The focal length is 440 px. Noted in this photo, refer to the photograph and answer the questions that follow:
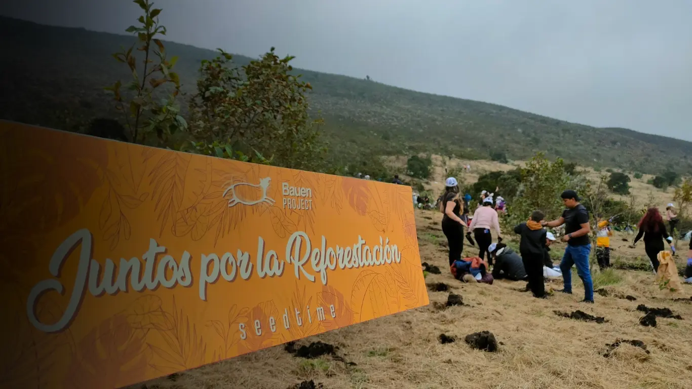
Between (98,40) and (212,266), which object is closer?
(212,266)

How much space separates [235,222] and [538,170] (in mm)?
13329

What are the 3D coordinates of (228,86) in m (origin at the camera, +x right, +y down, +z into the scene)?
(-2.03, -1.87, 7.58)

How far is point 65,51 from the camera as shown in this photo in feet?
37.0

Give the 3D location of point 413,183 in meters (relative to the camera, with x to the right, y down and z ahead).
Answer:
(4.82, -0.81, 31.33)

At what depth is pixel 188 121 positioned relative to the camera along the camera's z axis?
7.41 meters

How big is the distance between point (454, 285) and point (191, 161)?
5404 millimetres

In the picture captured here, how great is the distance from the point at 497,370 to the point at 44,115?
38.1 feet

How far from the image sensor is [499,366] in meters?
3.93

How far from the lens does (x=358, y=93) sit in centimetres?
7606

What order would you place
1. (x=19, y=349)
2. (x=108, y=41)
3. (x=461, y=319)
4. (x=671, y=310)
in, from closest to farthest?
(x=19, y=349), (x=461, y=319), (x=671, y=310), (x=108, y=41)

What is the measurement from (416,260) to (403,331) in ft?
2.97

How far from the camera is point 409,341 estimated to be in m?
4.54

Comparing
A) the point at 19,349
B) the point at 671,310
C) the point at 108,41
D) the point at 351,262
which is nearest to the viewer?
the point at 19,349

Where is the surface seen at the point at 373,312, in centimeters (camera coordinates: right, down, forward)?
(28, 118, 441)

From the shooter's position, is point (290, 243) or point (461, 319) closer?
point (290, 243)

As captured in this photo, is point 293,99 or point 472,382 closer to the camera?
point 472,382

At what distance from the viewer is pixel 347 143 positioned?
1695 inches

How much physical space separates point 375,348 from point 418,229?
32.9 ft

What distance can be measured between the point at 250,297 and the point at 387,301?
77.5 inches

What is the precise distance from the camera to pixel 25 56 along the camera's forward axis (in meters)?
4.36

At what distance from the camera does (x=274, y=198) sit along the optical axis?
3486 millimetres

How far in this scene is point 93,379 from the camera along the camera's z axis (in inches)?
87.3
